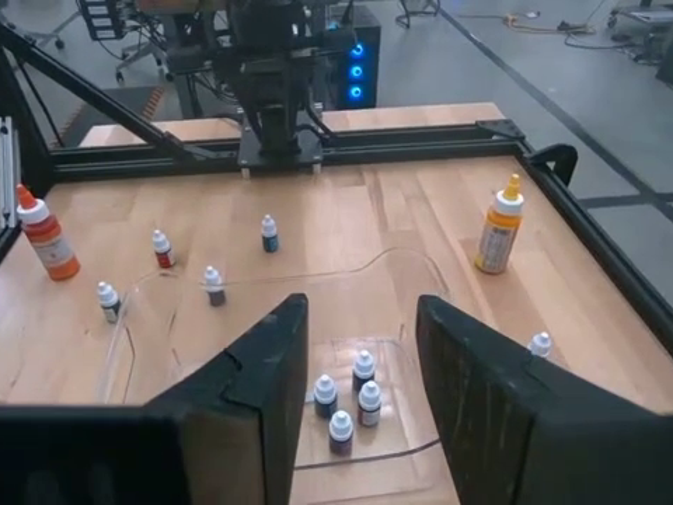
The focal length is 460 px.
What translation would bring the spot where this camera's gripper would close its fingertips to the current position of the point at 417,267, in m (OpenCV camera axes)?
(0.087, -0.002, 0.427)

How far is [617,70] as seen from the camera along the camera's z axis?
140.60 inches

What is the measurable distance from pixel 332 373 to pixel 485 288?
20.3 centimetres

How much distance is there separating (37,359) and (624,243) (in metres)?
2.179

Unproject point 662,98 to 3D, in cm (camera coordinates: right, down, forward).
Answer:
(223.4, -105.4, 317.9)

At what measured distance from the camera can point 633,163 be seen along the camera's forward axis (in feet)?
8.191

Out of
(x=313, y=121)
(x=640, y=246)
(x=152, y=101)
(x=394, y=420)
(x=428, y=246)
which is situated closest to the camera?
(x=394, y=420)

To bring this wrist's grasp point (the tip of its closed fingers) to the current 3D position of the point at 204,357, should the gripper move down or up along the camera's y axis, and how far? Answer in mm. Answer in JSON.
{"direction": "down", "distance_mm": 83}

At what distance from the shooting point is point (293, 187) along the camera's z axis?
0.665 metres

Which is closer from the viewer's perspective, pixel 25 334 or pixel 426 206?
pixel 25 334

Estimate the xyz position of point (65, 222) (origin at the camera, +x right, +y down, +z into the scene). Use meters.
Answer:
(-0.368, -0.041, 0.601)

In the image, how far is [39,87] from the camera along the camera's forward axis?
24.41 inches

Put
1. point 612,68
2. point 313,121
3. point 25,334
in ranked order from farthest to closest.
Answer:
1. point 612,68
2. point 313,121
3. point 25,334

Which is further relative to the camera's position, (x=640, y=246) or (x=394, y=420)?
(x=640, y=246)

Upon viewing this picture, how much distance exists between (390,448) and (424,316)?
30.8 centimetres

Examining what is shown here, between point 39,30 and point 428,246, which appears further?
point 39,30

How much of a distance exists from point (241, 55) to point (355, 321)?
293 mm

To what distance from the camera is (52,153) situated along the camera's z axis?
673mm

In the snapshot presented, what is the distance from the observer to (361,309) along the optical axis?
486 millimetres

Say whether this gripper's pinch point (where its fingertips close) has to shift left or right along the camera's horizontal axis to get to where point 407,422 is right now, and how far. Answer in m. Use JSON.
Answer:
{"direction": "right", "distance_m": 0.053}

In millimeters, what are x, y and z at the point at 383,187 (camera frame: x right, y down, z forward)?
(67, -95, 665)

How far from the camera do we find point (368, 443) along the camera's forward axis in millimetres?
373

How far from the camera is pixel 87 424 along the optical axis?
1.38 inches

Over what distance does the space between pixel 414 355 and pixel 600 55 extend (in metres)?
4.368

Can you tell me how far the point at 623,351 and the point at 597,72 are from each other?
12.635 feet

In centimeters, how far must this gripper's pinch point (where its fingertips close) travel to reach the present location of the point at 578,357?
40.7

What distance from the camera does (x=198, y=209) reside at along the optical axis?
62.2 cm
